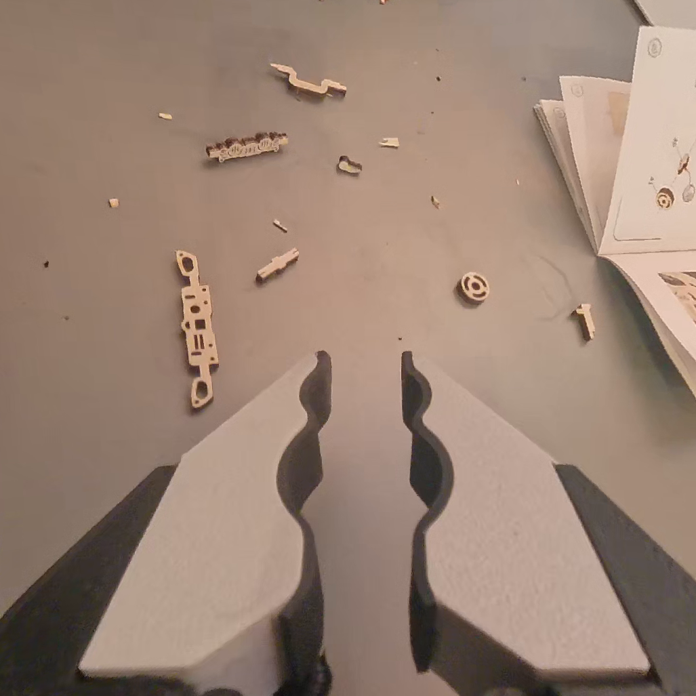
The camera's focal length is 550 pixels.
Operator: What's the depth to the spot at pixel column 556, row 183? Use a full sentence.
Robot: In camera coordinates, the spot at pixel column 556, row 183 has a depth of 268 mm.
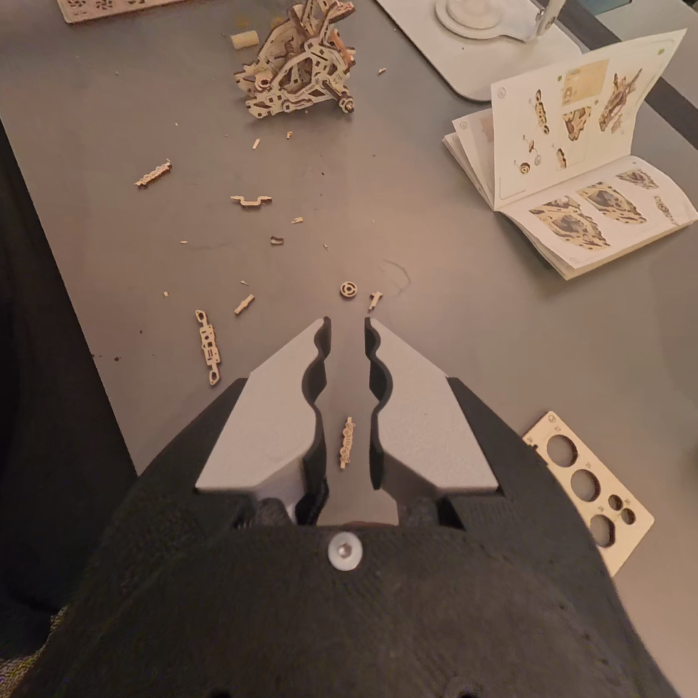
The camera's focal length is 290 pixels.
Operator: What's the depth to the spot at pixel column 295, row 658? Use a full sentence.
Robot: In camera coordinates, the spot at pixel column 295, row 658 has a depth of 39 mm.
